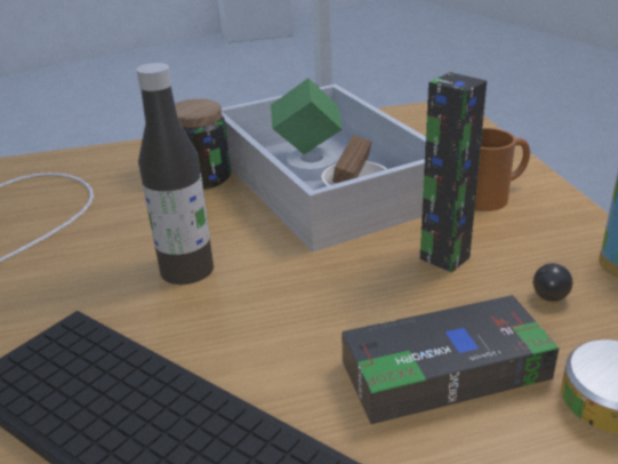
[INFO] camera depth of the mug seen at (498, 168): 82 cm
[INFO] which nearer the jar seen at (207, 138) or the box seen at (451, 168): The box
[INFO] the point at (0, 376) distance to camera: 62 cm
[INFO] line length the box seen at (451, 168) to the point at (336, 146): 37 cm
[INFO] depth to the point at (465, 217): 72 cm
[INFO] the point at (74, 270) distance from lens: 78 cm
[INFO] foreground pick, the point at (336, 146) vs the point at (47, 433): The point at (47, 433)
